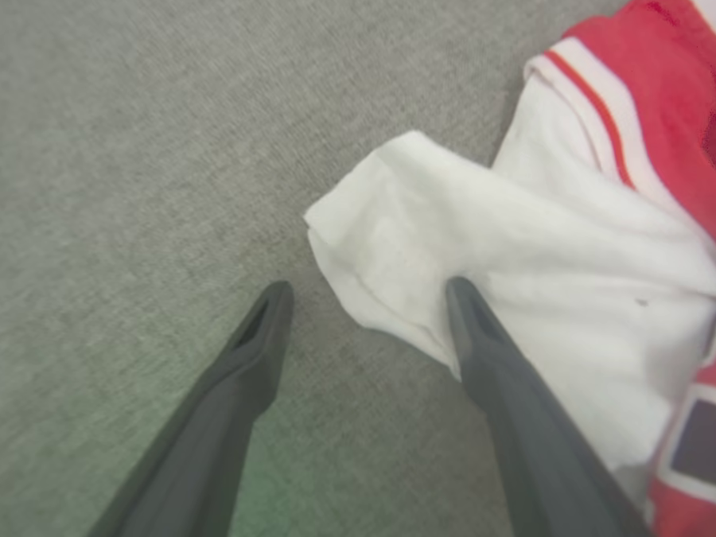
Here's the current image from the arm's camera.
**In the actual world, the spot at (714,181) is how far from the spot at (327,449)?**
about 130 millimeters

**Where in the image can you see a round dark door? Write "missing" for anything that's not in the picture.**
missing

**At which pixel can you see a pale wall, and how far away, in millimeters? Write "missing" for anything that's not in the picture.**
missing

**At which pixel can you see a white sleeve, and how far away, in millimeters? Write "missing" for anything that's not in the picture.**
(518,251), 97 millimeters

